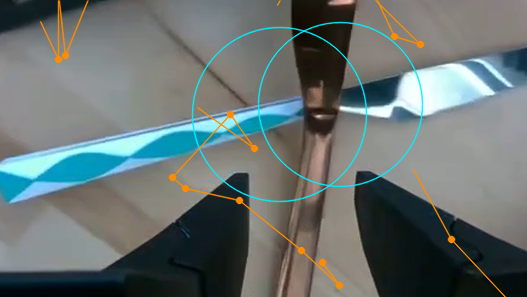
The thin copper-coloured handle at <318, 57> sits 11.1 cm from the camera.
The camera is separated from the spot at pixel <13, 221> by 15.7 cm.
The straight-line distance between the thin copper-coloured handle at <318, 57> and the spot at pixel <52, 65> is 9.2 cm.
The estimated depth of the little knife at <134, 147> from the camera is 13.3 cm.
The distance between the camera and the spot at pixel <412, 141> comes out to 14.1 cm.
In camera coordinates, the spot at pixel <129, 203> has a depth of 15.3 cm.
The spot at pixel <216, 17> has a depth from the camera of 12.7 cm.
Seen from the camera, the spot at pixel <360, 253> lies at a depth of 15.9 cm.
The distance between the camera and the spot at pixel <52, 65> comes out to 13.3 cm.
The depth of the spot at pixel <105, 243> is 16.0 cm.
